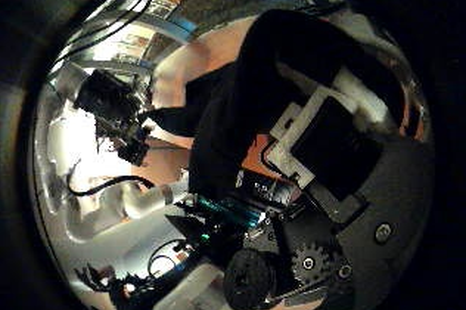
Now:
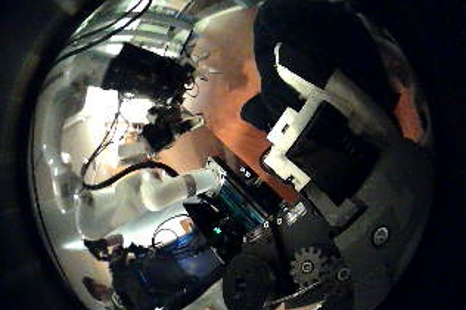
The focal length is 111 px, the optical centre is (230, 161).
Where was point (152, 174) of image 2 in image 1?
[132, 186]
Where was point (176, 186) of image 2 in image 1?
[153, 195]
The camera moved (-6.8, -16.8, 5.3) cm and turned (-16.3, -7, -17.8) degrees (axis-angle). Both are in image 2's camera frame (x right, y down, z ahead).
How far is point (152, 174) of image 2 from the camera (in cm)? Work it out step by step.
Match in image 1: (132, 186)
Lens distortion: too large to triangulate
Estimated depth ≈ 35.2 cm
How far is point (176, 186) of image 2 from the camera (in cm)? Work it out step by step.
Match in image 1: (153, 195)
Lens distortion: too large to triangulate
Estimated depth ≈ 37.6 cm
